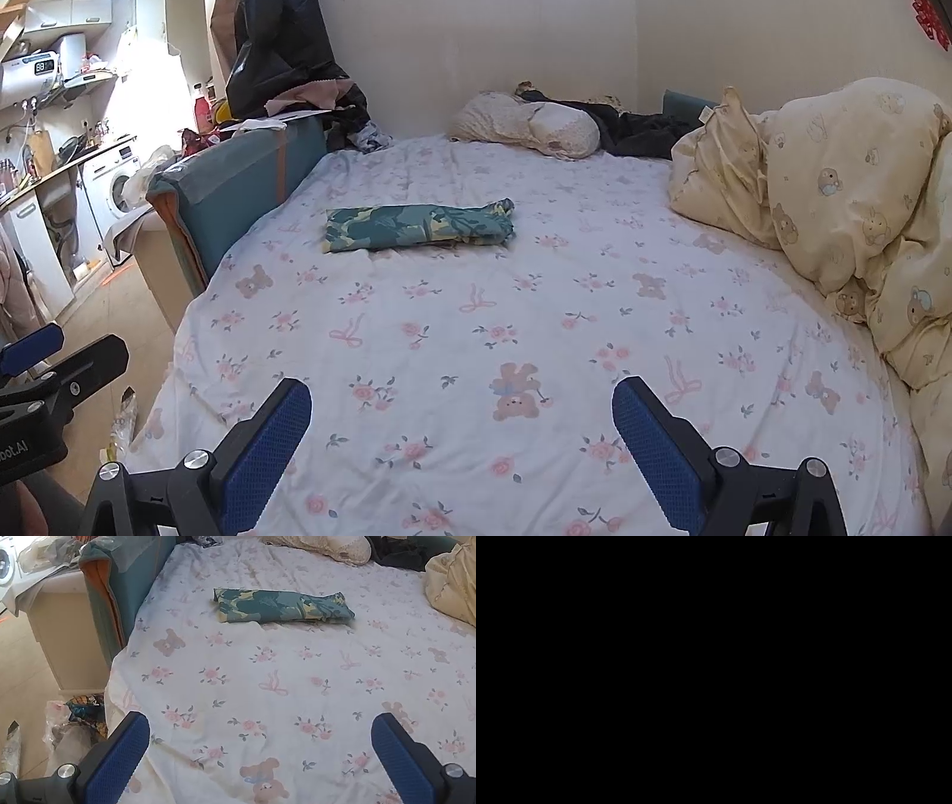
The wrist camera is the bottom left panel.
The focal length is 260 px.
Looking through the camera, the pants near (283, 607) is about 23.9 in away.
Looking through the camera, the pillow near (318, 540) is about 49.1 in away.
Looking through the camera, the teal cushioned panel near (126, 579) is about 17.6 in away.
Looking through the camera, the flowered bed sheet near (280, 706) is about 15.6 in away.
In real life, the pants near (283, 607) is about 13.0 in long.
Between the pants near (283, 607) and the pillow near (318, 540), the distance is 31.8 in.
